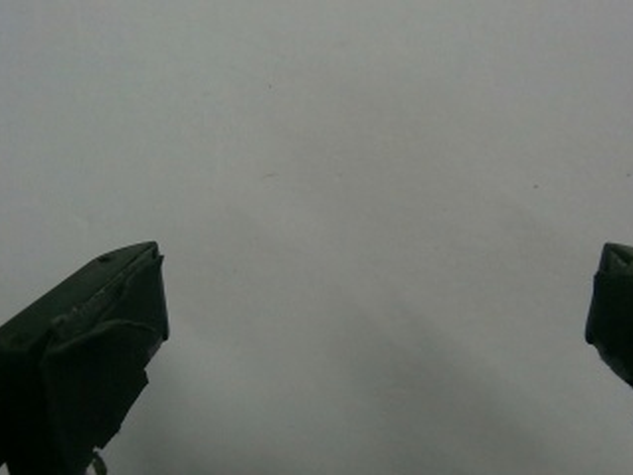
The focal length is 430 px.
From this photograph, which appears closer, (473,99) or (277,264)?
(277,264)

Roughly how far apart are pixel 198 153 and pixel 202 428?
99 mm

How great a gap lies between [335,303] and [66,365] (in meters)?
0.09

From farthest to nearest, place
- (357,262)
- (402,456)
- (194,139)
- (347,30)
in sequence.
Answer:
(347,30)
(194,139)
(357,262)
(402,456)

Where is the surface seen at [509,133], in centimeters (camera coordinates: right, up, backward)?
(7.7, 4.2, -16.9)

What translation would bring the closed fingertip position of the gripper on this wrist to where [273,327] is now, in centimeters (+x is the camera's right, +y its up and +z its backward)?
(-2.7, -2.3, -3.0)

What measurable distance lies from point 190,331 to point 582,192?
150mm

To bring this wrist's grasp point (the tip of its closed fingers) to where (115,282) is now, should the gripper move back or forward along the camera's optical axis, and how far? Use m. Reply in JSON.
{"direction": "back", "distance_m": 0.038}

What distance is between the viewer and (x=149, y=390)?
0.446 ft

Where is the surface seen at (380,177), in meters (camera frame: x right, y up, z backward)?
(0.025, 0.023, -0.163)

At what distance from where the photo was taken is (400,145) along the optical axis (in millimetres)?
168

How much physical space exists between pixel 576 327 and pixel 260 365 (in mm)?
105

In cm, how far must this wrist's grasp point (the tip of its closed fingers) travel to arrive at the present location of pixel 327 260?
4.0

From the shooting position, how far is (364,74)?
0.599 feet

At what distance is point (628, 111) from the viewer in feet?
0.56

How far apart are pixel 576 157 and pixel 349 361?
0.390 ft

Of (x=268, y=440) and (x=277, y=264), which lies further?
(x=277, y=264)

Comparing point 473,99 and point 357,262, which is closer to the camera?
point 357,262

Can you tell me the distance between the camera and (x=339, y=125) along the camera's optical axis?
6.79 inches

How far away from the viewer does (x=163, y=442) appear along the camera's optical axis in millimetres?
130

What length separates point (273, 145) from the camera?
0.556ft

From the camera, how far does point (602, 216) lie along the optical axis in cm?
15.4

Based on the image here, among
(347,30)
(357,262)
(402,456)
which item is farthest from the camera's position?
(347,30)

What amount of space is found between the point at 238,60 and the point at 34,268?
0.11m

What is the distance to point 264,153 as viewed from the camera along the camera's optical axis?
168 millimetres

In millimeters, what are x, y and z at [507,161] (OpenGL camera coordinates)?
(74, 30, -164)

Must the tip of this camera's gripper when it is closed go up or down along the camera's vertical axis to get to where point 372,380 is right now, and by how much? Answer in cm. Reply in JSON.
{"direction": "down", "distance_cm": 3.9}
